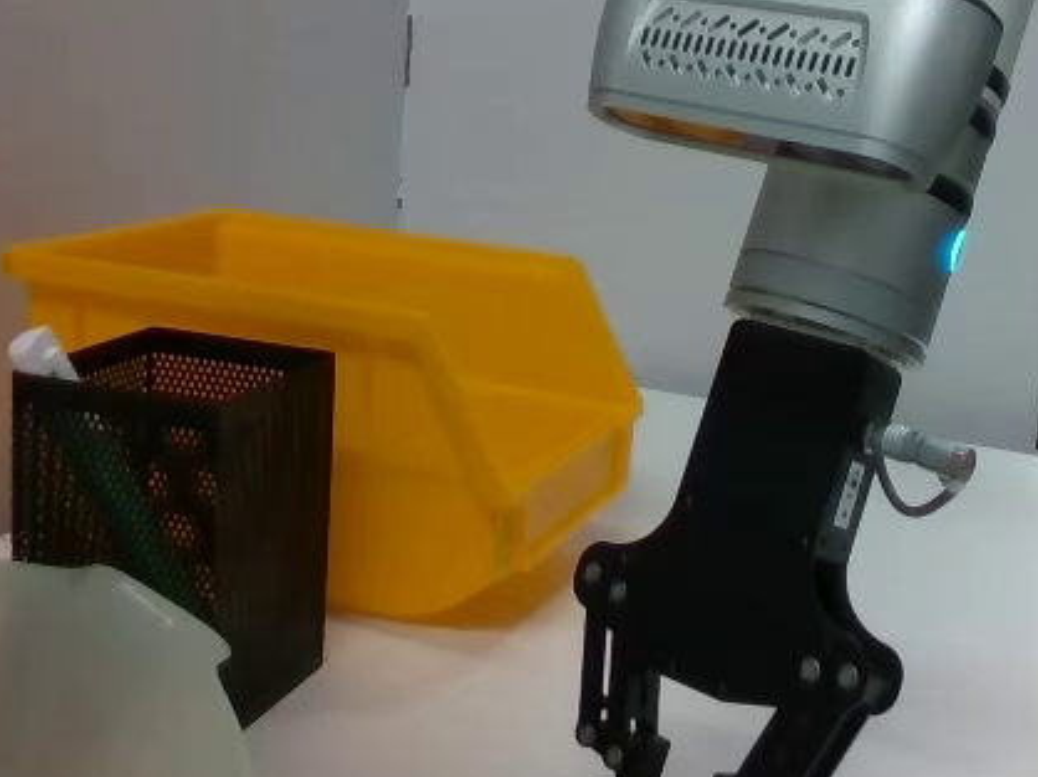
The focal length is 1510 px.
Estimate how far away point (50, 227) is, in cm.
66.6
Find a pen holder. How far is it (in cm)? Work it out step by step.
Pixel: (177, 467)
Edges: (13, 526), (326, 526)
Size in the image = 326 - 13 = 313 px
Physical size: about 9.4 cm
Depth = focal length * physical size / size in the image = 1510 * 9.4 / 313 = 45.3 cm
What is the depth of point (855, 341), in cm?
37.3
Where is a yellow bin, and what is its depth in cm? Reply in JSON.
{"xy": [430, 331], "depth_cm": 51.6}
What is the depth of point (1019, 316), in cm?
87.0
